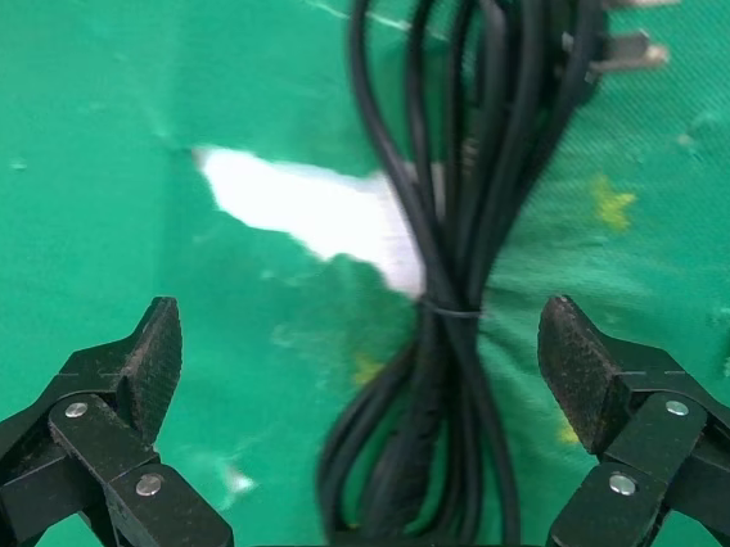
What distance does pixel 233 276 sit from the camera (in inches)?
8.19

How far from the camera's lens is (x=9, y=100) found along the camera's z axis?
0.219 m

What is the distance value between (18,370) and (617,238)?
0.243m

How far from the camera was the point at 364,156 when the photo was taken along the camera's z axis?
0.193 m

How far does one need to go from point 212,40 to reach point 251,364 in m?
0.120

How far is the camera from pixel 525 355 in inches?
7.65

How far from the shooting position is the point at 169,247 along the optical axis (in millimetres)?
212

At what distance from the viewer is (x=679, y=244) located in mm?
181

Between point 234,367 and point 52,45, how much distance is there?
0.146 m

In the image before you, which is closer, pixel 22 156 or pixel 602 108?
pixel 602 108

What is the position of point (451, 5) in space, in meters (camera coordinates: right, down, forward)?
(0.027, -0.085, 0.180)

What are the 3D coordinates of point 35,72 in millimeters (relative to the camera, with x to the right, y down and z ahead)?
(-132, -81, 216)

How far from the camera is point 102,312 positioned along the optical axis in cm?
22.1

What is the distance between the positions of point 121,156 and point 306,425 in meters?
0.126

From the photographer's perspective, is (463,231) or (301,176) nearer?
(463,231)

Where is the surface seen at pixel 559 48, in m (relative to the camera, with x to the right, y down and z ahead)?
(0.051, -0.060, 0.152)

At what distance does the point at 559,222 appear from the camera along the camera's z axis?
0.185m

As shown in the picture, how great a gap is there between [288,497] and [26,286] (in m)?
0.141

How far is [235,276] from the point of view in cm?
20.8

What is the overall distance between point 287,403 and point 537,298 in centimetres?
9.8

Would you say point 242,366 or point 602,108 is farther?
point 242,366
